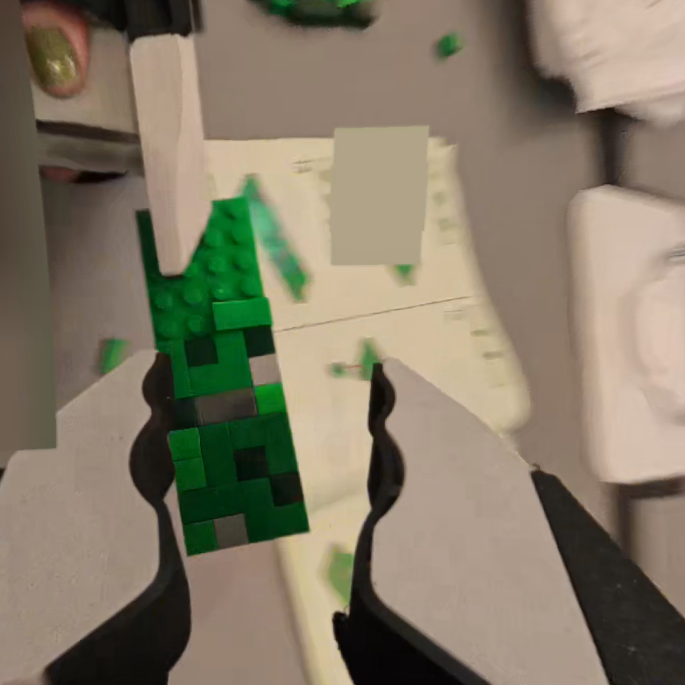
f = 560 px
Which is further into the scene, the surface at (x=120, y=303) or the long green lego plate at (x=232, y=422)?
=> The surface at (x=120, y=303).
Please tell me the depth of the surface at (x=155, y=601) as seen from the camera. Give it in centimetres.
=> 6.4 centimetres.
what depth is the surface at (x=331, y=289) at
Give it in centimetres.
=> 31.1 centimetres.
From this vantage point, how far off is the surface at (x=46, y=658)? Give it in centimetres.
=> 5.6 centimetres.
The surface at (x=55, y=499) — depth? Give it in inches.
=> 3.1 inches.
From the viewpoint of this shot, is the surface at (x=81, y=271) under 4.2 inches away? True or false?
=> False.
